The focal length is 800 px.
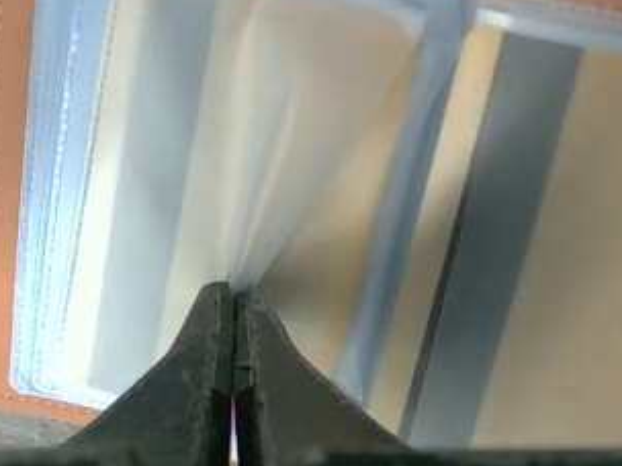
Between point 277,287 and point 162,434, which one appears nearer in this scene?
point 162,434

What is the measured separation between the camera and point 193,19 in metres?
0.141

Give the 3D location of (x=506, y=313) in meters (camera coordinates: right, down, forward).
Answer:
(0.035, 0.015, 0.150)

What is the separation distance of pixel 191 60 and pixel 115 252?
41mm

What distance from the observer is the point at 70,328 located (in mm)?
163

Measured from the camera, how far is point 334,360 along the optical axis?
156mm

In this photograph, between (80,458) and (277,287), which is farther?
(277,287)

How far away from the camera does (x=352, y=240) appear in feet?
0.489

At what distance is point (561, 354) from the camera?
150mm

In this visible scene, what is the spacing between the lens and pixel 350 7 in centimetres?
13.7

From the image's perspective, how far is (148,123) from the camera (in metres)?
0.147

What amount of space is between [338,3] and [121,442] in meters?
0.087

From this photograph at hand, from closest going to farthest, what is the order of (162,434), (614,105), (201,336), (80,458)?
(80,458)
(162,434)
(201,336)
(614,105)

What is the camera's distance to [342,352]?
6.12 inches

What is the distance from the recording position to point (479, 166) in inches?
5.66

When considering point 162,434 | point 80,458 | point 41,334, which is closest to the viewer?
point 80,458

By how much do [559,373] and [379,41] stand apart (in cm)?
6.9

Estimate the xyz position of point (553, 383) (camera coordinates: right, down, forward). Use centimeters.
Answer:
(4.4, 2.8, 15.2)

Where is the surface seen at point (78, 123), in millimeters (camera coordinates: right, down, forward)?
(-45, -21, 150)

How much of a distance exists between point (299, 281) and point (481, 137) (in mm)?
42

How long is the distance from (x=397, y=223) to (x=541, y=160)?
1.06 inches
